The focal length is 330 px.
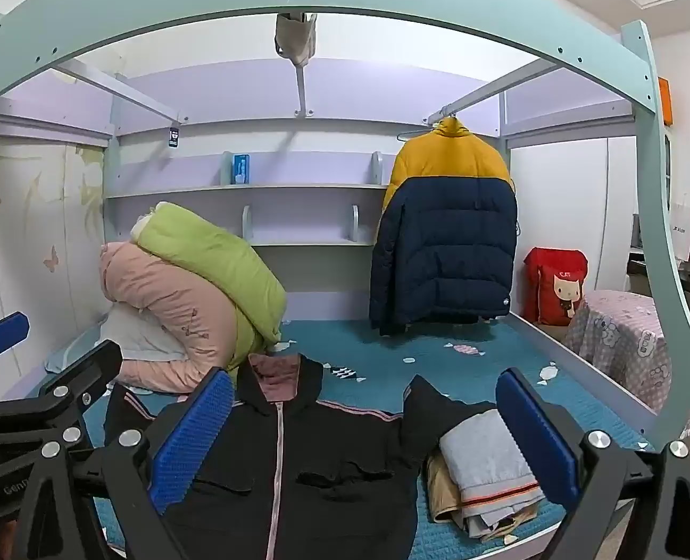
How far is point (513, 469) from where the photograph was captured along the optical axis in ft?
1.530

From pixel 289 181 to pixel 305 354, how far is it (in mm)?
695

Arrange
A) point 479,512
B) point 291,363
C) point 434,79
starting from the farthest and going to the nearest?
point 434,79 > point 291,363 > point 479,512

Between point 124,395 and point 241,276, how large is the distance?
0.525m

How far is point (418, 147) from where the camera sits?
3.471 feet

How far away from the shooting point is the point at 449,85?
4.018ft

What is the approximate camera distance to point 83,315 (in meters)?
1.048

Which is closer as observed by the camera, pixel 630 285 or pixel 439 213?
pixel 439 213

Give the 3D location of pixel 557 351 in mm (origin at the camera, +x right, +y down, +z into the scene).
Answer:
(769, 265, 985)

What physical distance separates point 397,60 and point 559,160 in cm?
100.2

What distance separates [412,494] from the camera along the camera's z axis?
1.649 ft

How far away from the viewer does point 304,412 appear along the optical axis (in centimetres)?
79.9

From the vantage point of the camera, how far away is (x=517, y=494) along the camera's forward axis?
16.65 inches

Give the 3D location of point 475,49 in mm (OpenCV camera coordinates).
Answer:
(604, -1107, 1179)

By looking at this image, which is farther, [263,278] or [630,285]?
[630,285]

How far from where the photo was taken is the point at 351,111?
1236mm

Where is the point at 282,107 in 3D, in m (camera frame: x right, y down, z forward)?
(-0.268, -0.716, 1.205)

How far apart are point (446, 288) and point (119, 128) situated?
5.211 feet

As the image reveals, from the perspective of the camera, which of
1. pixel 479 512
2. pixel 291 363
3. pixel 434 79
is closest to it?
pixel 479 512

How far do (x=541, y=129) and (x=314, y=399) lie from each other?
1.244 meters

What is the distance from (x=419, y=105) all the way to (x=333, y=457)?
1.338 metres

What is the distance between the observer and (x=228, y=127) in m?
1.226

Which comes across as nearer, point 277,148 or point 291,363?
point 291,363
